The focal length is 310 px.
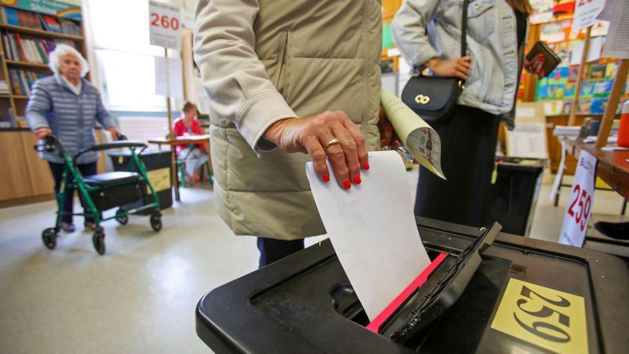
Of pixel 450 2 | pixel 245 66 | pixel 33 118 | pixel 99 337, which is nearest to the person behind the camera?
pixel 245 66

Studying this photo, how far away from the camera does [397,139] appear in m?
0.72

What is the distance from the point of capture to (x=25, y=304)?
1428mm

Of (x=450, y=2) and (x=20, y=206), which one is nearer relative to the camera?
(x=450, y=2)

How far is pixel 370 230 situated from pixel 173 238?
213 cm

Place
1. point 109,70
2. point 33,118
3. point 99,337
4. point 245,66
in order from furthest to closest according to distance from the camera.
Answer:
point 109,70, point 33,118, point 99,337, point 245,66

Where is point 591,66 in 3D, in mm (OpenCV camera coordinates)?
(3101, -1239, 3467)

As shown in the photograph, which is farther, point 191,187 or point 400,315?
point 191,187

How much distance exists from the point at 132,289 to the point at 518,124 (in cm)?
392

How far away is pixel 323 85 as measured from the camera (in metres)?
0.58

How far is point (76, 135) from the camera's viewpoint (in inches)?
89.7

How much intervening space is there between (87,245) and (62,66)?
1.27m

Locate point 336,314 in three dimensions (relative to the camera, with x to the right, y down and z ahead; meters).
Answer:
(0.02, 0.14, 0.32)

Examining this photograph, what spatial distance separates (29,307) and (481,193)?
1.97 m

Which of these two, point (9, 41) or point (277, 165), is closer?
point (277, 165)

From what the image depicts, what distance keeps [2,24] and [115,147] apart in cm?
248

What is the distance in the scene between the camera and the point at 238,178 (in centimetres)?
59

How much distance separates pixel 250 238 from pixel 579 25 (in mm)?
2075

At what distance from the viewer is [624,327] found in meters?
0.29

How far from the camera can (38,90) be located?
2104 millimetres

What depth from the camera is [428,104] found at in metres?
0.98

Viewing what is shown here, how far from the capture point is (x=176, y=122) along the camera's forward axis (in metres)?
3.92

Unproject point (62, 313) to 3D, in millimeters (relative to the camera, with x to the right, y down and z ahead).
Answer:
(-1094, 594, 1348)
